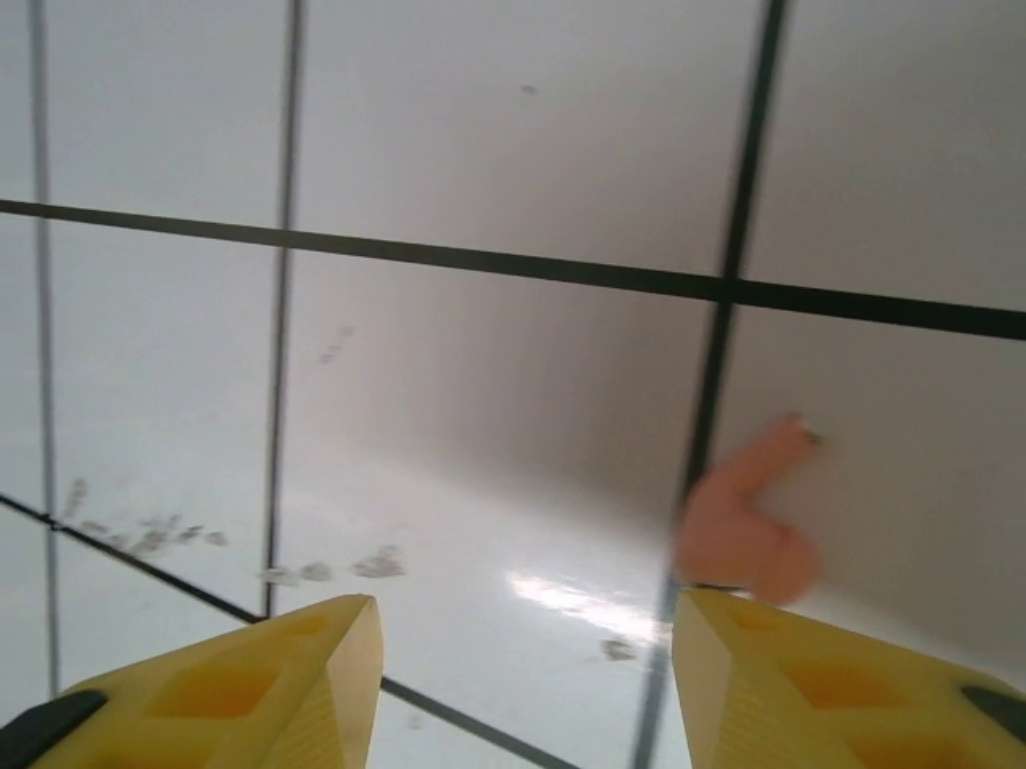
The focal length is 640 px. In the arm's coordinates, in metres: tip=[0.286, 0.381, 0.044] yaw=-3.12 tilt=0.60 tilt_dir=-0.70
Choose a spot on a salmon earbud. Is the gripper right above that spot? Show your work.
Salmon earbud: pixel (731, 545)
Spot straight below the gripper: (600, 558)
Offset right in the image ≈ 0.023 m
Offset up in the image ≈ 0.006 m
Image right, in the arm's axes = (cos(yaw), sin(yaw)) = (cos(-3.12), sin(-3.12)) = (-1.000, -0.022)
Image up, in the arm's axes = (-sin(yaw), cos(yaw)) = (0.022, -1.000)
Move = offset right × image right + offset up × image up = 0.023 × (-1.000, -0.022) + 0.006 × (0.022, -1.000) = (-0.023, -0.007) m
Goal = tip + move = (0.286, 0.381) + (-0.023, -0.007) = (0.263, 0.374) m
Length of the move = √((-0.023)² + (-0.007)²) = 0.024 m
Lined up (within 0.02 m)? 0.024 ≥ 0.02, so no
